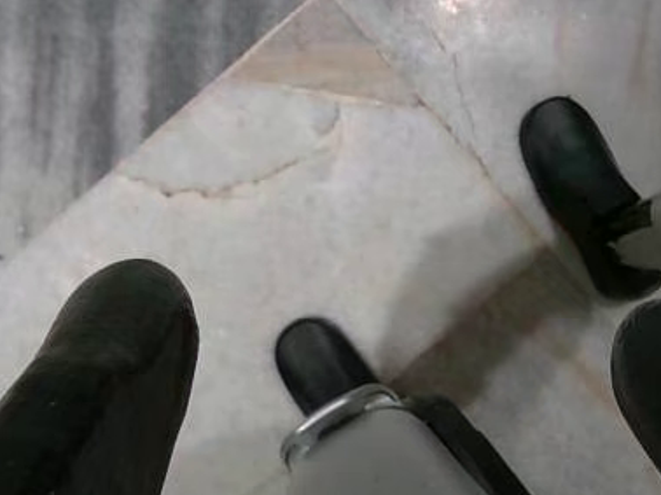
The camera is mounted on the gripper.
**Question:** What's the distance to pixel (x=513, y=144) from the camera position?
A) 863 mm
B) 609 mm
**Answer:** B)

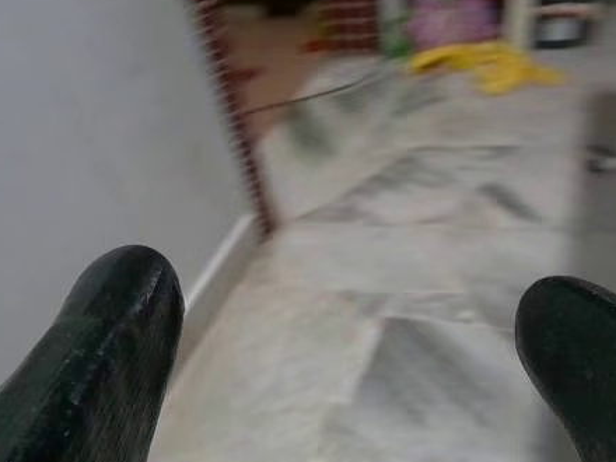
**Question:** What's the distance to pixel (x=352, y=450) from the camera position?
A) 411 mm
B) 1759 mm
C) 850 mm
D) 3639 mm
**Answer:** C)

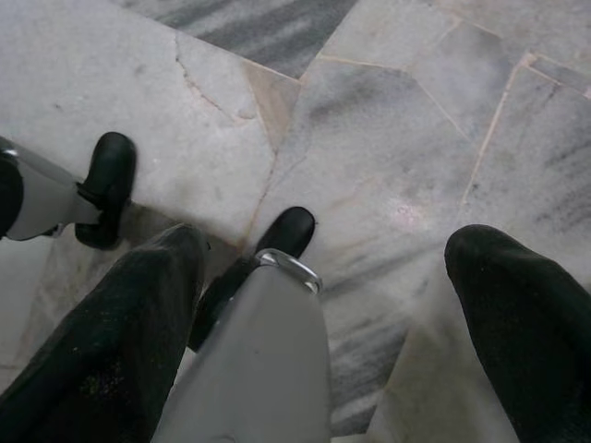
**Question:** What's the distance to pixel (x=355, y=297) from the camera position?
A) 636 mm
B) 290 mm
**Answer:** A)

